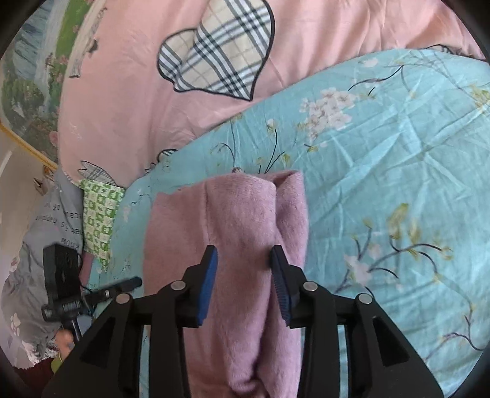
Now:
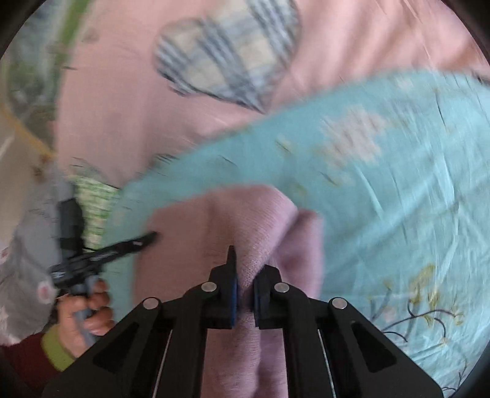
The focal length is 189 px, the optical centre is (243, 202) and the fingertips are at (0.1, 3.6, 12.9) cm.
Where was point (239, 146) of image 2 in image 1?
[231, 130]
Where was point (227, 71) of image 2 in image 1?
[219, 70]
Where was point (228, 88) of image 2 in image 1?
[220, 84]
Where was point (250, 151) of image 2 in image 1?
[240, 133]
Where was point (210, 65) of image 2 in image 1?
[205, 66]
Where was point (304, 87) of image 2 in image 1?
[284, 76]
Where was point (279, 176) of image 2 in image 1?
[265, 150]
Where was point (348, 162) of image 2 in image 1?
[324, 132]
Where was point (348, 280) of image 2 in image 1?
[333, 224]
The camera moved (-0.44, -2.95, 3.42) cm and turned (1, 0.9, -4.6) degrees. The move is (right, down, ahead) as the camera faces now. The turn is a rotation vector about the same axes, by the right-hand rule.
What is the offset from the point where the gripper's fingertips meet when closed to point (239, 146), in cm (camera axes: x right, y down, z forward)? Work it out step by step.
Same point in image 1: (231, 130)
Lens distortion: too large to triangulate
Depth by eye: about 23.8 cm
Right of the camera: about -0.6 cm
Down from the camera: about -7.4 cm
From the fingertips = (right, down, depth) - fingertips = (-0.6, -7.4, 23.8) - (0.1, 3.6, 12.9) = (-0.7, -11.0, 10.9) cm
If I closed now, would that point be between the fingertips? no
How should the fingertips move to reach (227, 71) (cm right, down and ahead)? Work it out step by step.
Same point in image 1: (219, 70)
Lens distortion: too large to triangulate
Depth by eye: about 20.1 cm
Right of the camera: about -2.1 cm
Down from the camera: about -17.1 cm
From the fingertips = (right, down, depth) - fingertips = (-2.1, -17.1, 20.1) - (0.1, 3.6, 12.9) = (-2.2, -20.7, 7.2) cm
If I closed now, would that point be between the fingertips? no
